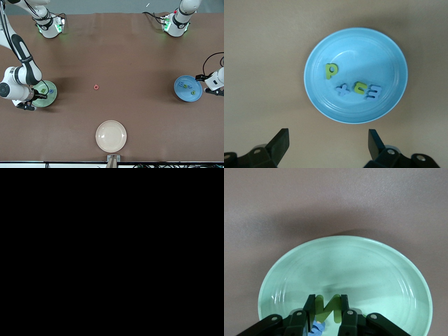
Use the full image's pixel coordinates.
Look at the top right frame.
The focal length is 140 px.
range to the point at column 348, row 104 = 308 mm.
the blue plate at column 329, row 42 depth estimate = 249 mm.
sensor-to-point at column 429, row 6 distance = 231 mm.
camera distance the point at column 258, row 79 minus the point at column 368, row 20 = 58 mm.
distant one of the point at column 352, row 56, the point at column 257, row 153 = The point at column 352, row 56.
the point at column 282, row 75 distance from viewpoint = 296 mm.
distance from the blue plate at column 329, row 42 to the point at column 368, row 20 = 81 mm.
